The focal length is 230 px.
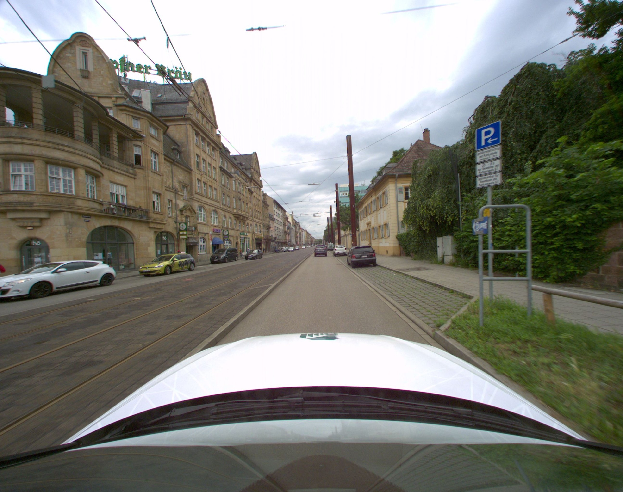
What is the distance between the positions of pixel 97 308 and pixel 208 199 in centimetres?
3183

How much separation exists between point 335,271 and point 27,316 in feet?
36.9

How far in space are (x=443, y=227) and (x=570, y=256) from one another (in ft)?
21.7

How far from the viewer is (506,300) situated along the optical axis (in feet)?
14.4

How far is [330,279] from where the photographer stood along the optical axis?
10549 mm

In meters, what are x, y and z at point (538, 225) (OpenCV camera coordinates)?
(6.43, -0.55, 6.72)

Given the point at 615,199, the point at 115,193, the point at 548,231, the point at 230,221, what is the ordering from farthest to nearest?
the point at 230,221, the point at 115,193, the point at 548,231, the point at 615,199

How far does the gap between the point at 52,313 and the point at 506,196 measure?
14.4 metres

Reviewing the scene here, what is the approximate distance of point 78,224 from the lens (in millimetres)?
15760

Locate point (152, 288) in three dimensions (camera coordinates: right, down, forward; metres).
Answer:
(-6.62, 1.75, 9.42)

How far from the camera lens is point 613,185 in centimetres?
526

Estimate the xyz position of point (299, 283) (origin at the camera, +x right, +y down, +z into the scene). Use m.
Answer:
(-0.67, 1.55, 9.45)

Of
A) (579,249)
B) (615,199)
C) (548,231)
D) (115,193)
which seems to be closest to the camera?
(615,199)

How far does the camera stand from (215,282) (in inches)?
397

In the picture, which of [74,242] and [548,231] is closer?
[548,231]

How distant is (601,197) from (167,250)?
101 feet

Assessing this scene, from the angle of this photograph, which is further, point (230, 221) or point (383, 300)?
point (230, 221)

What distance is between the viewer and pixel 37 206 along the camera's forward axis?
554 inches

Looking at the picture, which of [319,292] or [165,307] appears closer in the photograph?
[165,307]

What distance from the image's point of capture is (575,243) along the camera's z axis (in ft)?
19.2

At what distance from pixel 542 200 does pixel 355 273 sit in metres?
7.63

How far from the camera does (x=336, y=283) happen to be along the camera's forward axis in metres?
9.31

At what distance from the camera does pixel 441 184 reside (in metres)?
11.9
